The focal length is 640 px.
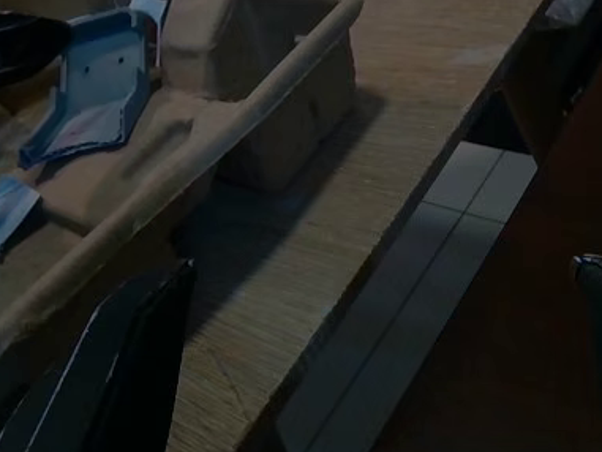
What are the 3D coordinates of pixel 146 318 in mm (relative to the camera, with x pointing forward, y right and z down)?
(86, -20, 12)

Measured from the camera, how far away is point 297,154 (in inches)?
9.83

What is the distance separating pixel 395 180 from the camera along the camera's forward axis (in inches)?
9.24

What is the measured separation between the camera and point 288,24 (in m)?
0.264

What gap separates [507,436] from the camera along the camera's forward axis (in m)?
0.168

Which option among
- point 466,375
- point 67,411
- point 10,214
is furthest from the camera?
point 10,214

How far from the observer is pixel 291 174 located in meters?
0.251

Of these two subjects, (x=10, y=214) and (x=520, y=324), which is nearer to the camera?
(x=520, y=324)

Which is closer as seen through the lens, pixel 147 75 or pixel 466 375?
pixel 466 375

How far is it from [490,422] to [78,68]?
0.242m

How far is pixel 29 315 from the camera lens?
165 millimetres

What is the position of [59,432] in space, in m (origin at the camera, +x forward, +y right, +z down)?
(0.069, -0.025, 0.022)

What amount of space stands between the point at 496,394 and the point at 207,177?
0.115 metres

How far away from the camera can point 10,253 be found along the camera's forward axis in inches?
9.88

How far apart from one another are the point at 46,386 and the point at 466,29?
0.271 metres

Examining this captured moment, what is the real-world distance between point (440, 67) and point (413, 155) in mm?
60

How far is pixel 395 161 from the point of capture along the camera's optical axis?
242 millimetres

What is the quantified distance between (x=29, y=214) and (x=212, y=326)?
0.104 meters

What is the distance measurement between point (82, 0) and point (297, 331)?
0.867 ft

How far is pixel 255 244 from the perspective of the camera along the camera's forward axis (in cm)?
23.3

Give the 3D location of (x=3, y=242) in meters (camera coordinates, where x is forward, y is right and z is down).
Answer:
(0.254, -0.115, 0.006)

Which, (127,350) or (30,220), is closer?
(127,350)

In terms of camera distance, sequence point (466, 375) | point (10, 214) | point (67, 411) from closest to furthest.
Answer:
point (67, 411), point (466, 375), point (10, 214)
